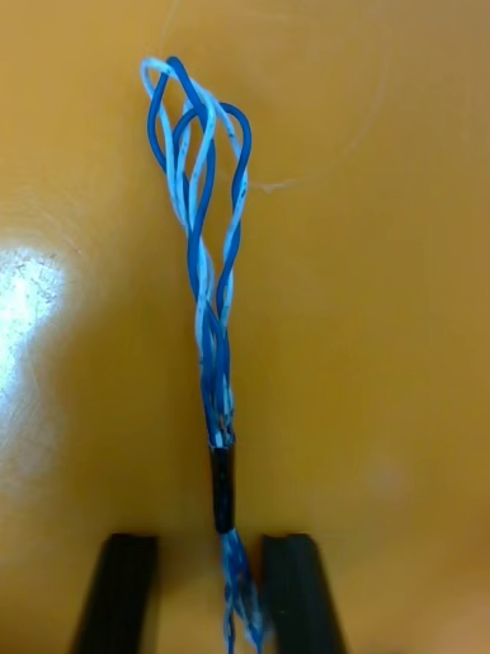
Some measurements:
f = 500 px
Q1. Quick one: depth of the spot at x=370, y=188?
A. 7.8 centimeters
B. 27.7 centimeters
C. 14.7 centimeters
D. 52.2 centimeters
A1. A.

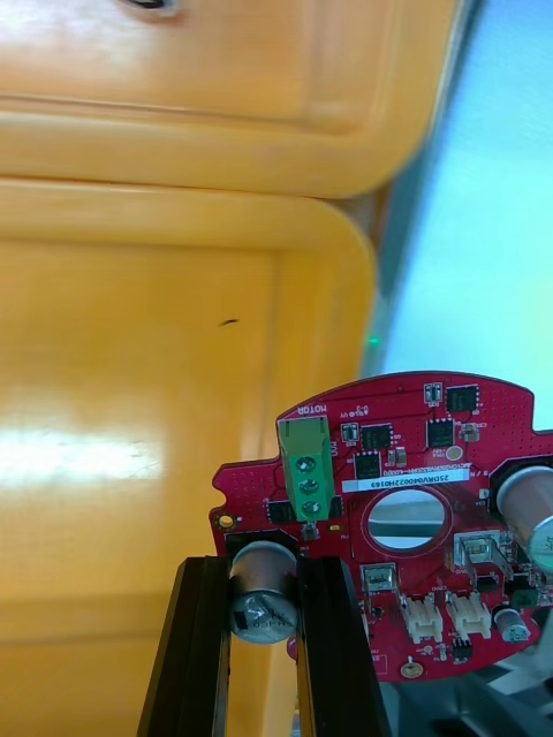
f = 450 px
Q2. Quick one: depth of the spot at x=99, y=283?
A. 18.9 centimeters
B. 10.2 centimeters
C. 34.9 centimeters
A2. A.

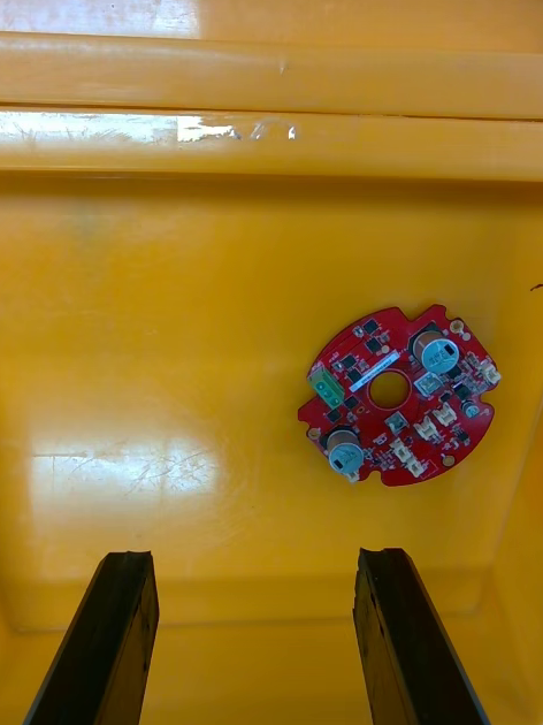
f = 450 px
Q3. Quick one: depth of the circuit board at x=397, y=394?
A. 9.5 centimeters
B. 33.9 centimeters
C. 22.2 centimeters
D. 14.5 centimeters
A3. C.

